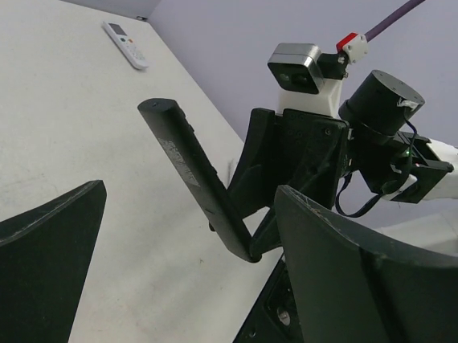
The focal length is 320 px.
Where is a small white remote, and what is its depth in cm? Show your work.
Location: (114, 30)
Opposite edges: (108, 22), (144, 68)
Apparent size = sqrt((144 - 108)**2 + (68 - 22)**2) = 58 px
Actual size ~ 13.6 cm
Distance from the camera = focal length * actual size / apparent size = 320 * 13.6 / 58 = 75.0 cm
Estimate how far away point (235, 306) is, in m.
0.467
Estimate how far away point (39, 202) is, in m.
0.360
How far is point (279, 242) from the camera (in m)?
0.246
